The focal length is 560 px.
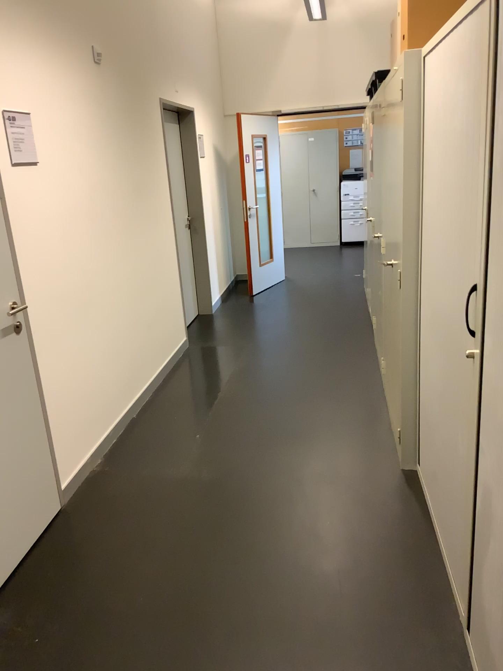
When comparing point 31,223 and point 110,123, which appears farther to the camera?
point 110,123

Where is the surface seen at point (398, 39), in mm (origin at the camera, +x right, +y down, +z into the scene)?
(671, -1311, 2529)

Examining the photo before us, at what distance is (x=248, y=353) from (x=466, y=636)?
3121 mm

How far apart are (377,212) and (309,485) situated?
66.4 inches

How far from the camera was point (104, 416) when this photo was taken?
322 centimetres

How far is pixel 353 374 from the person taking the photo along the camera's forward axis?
4012 millimetres

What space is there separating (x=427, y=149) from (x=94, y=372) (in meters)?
2.02

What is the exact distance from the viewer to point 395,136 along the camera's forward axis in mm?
2887

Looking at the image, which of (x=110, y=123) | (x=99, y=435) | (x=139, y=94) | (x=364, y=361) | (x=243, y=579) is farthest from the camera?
(x=364, y=361)

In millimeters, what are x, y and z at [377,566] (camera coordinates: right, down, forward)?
(485, 910, 2131)

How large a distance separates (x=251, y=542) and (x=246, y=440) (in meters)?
0.90

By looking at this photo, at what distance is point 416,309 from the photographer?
2520 millimetres

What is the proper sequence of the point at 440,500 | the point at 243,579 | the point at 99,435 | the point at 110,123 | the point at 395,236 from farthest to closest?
the point at 110,123 → the point at 99,435 → the point at 395,236 → the point at 243,579 → the point at 440,500

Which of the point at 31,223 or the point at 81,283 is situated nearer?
the point at 31,223

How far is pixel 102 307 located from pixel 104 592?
158 centimetres

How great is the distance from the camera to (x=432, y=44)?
6.36 ft

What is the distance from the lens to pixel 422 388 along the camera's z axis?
7.69ft

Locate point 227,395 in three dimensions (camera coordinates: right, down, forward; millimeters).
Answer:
(-154, 462, 3809)

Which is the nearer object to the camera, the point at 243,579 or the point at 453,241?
the point at 453,241

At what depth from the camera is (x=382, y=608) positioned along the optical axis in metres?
1.94

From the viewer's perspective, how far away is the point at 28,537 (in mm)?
2320

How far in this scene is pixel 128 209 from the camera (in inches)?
142

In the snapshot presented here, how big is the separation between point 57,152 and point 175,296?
2163 millimetres
